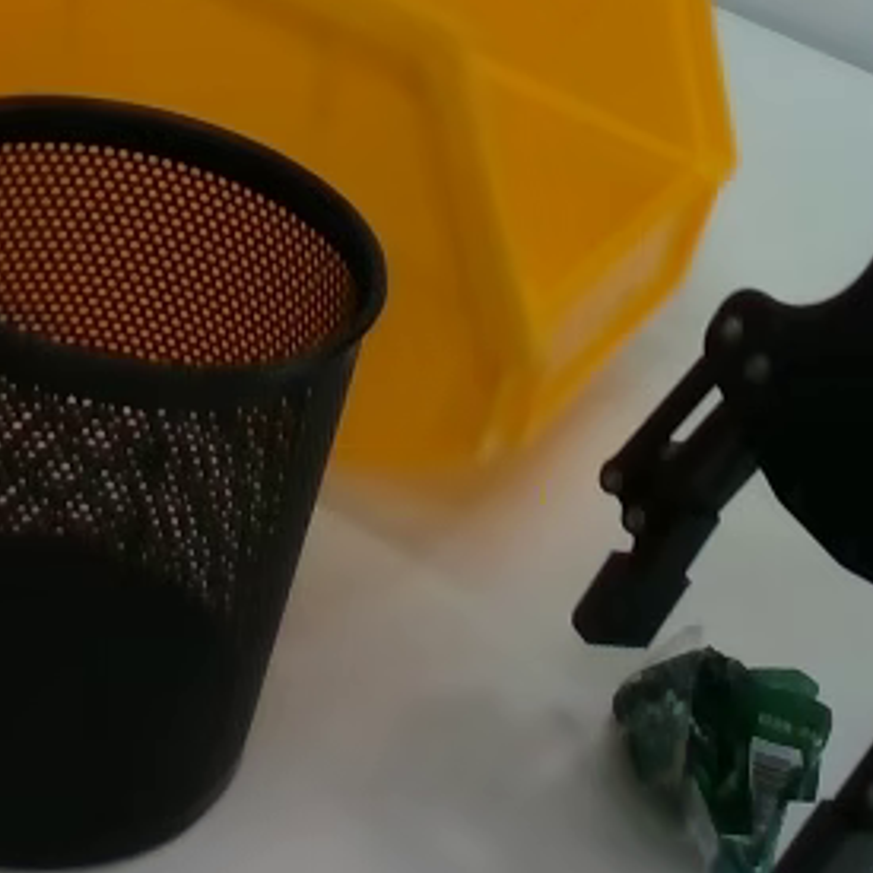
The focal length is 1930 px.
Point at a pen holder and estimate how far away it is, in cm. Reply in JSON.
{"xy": [87, 474], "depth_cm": 28.4}
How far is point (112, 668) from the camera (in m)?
0.305
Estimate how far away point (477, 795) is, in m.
0.368
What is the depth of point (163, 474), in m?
0.286
